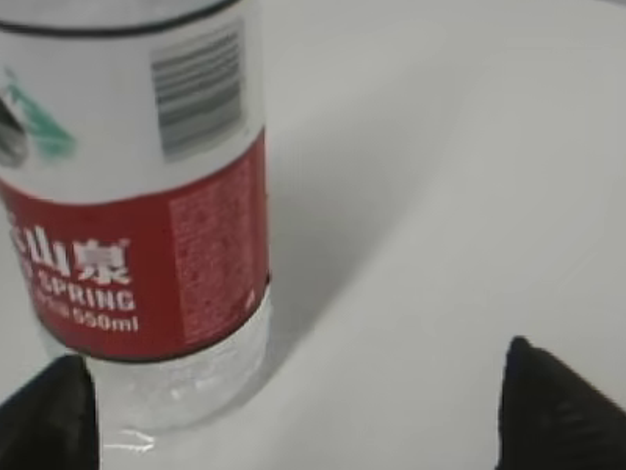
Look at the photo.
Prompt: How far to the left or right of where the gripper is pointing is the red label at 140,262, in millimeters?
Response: 33 millimeters to the left

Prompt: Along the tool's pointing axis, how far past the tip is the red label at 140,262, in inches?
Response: approximately 2.0 inches

